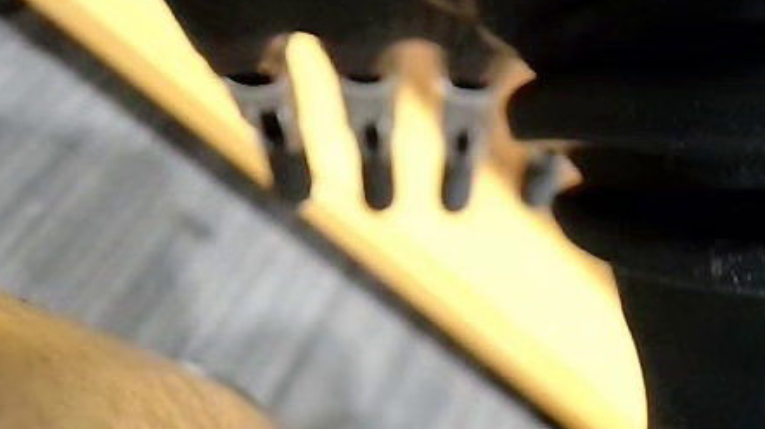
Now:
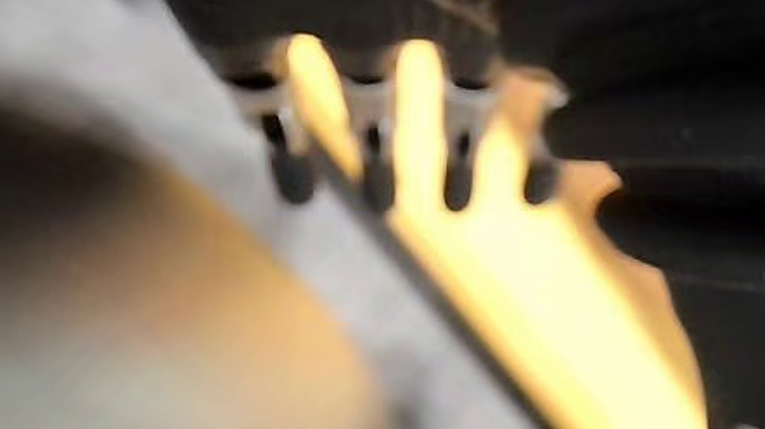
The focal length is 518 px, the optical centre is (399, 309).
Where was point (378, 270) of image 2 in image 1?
[316, 262]
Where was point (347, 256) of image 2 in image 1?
[278, 254]
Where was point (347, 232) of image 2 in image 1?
[273, 228]
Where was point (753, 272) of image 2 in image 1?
on the gripper
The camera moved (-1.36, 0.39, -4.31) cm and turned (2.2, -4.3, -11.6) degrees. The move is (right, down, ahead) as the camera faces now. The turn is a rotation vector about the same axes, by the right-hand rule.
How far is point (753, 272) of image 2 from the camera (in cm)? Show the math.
Match in image 1: it moves with the camera, so can't triangulate
Estimated depth ≈ 6.0 cm
